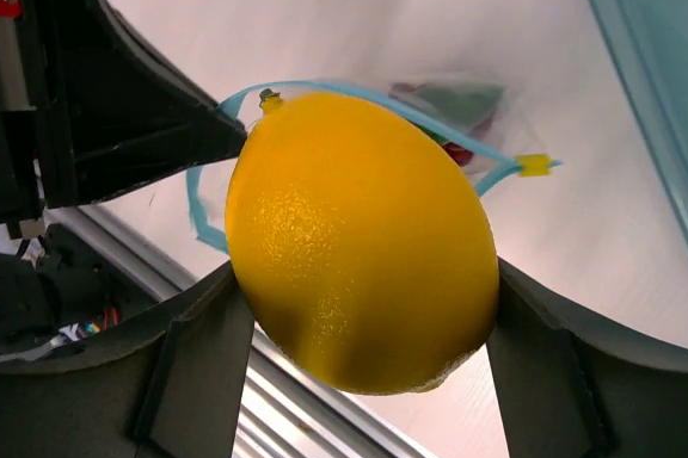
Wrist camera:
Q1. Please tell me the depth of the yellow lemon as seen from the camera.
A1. The camera is 106 mm from the yellow lemon.

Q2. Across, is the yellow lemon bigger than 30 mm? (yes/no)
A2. yes

